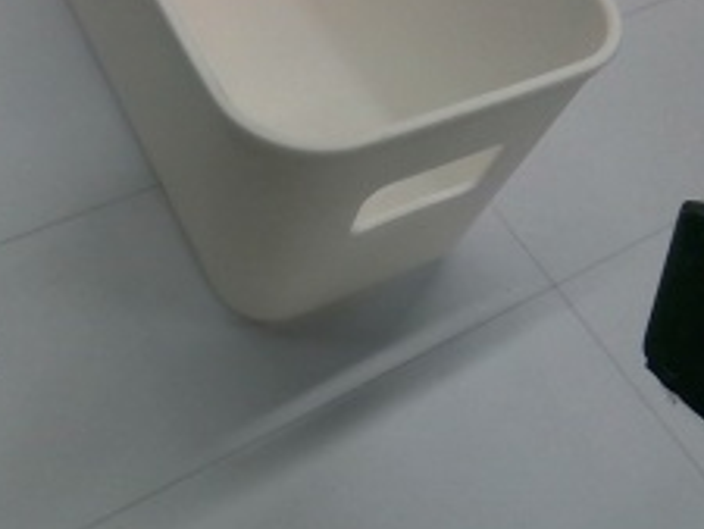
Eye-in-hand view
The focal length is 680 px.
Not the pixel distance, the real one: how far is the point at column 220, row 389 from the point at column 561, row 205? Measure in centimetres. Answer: 14.1 centimetres
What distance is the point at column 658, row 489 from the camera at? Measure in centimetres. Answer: 20.9 centimetres
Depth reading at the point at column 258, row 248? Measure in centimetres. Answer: 16.3 centimetres
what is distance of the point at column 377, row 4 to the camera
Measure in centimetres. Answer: 24.0 centimetres
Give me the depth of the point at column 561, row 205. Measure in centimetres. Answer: 25.6 centimetres
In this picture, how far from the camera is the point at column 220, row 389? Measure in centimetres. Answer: 19.5 centimetres
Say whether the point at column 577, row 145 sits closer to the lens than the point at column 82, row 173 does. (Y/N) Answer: N
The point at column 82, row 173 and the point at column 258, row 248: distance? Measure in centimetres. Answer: 9.5 centimetres
